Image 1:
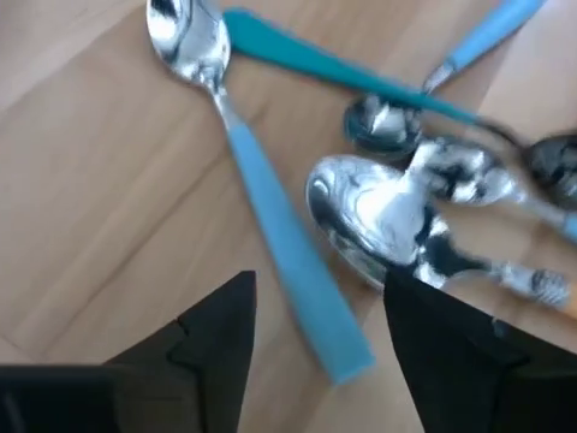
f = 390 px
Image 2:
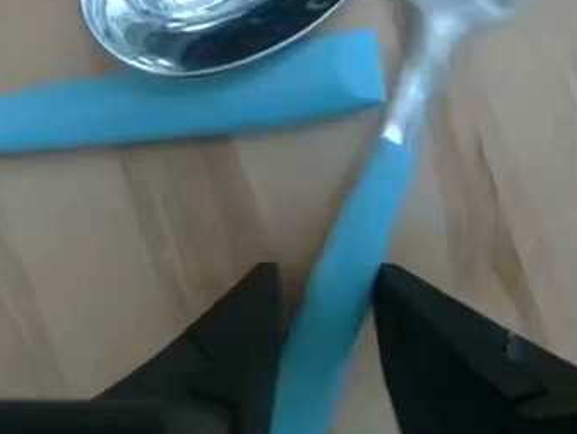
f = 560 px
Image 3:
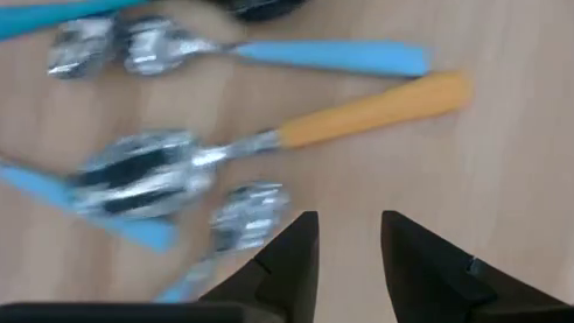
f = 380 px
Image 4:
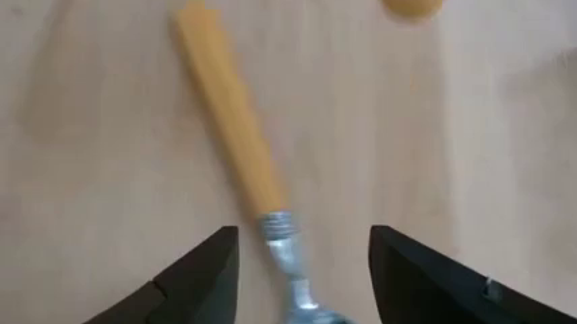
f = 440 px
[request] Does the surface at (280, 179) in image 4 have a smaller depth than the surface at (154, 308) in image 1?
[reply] Nope
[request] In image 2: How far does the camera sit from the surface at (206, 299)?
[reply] ~9.2 cm
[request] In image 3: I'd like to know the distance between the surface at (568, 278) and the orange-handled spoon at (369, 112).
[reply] ~13.5 cm
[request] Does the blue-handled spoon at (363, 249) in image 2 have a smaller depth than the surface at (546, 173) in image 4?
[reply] Yep
